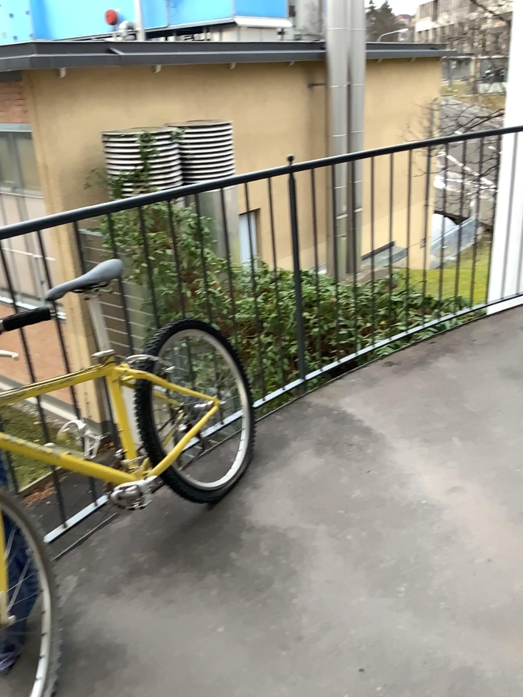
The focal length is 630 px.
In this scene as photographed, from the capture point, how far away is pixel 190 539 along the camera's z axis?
2.03 meters

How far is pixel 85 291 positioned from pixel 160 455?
57 cm

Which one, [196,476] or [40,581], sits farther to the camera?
[196,476]

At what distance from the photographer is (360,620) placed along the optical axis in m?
1.70

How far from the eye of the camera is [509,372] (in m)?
2.98

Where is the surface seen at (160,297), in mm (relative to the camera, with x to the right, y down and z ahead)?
(-357, -179, 2235)

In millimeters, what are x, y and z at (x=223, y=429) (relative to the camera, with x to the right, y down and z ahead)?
(-147, 307, 2429)

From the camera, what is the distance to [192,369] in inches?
91.3

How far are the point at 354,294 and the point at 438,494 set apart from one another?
3.87 ft

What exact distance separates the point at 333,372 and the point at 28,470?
1.68m

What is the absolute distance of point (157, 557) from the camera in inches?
76.8

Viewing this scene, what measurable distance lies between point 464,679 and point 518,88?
3711mm

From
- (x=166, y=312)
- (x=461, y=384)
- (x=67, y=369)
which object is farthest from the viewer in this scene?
(x=461, y=384)

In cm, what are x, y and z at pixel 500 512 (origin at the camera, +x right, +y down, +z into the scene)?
(78, 53, 207)

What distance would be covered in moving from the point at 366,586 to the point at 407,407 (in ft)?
3.49

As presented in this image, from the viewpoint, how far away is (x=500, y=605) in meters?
1.73

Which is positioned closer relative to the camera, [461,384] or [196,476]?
[196,476]

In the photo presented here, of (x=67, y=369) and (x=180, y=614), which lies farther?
(x=67, y=369)

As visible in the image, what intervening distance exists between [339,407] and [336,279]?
0.62 m

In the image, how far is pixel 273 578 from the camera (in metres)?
1.86

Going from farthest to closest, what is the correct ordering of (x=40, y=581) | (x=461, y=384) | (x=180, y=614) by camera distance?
1. (x=461, y=384)
2. (x=180, y=614)
3. (x=40, y=581)

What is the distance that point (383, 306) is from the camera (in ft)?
10.6

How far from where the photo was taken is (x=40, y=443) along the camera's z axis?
1657 mm
